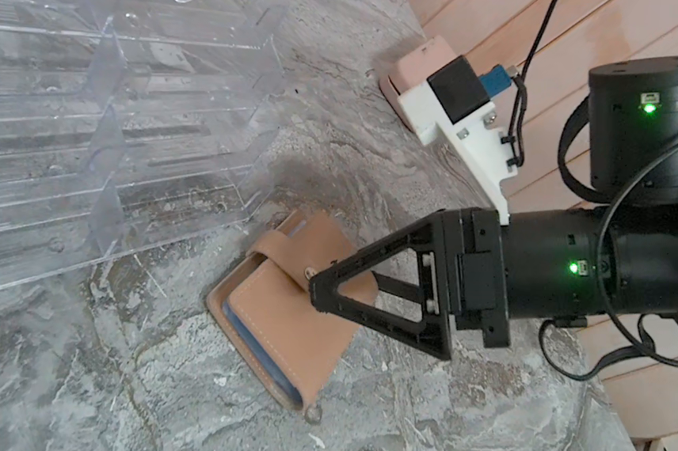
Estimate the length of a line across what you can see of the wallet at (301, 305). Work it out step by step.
Physical size: about 8.2 cm
Edges: (254, 242), (340, 357)
Size in pixels = sqrt((340 - 254)^2 + (357 - 242)^2) = 144 px
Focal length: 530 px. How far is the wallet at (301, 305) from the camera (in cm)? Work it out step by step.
Depth = focal length * physical size / size in pixels = 530 * 8.2 / 144 = 30.2 cm
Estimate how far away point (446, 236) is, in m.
0.25
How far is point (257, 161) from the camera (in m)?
0.36
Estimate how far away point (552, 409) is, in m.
0.50
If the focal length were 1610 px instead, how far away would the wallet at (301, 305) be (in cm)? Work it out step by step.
Depth = focal length * physical size / size in pixels = 1610 * 8.2 / 144 = 91.7 cm
